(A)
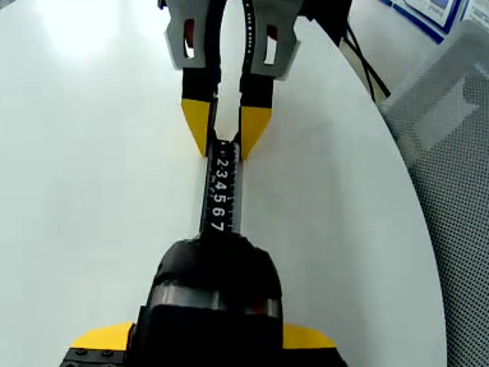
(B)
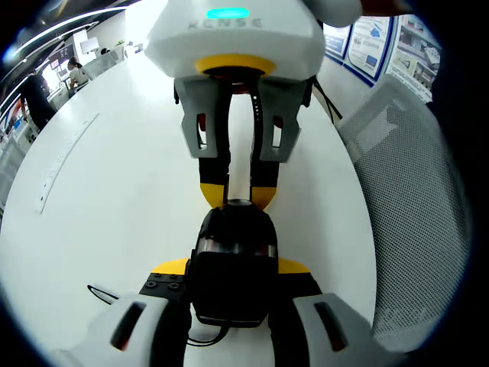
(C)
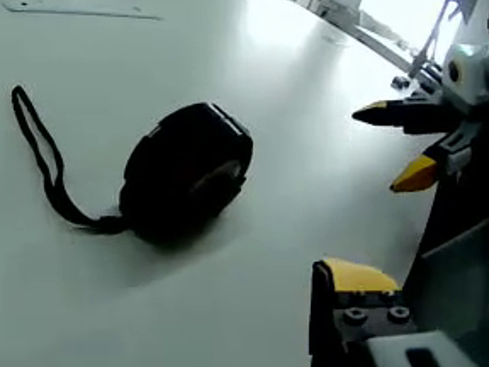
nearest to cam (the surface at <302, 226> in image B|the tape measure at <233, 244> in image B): The tape measure at <233, 244> in image B
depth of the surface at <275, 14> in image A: 5.6 inches
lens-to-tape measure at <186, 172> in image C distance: 8.1 inches
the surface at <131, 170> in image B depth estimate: 7.3 inches
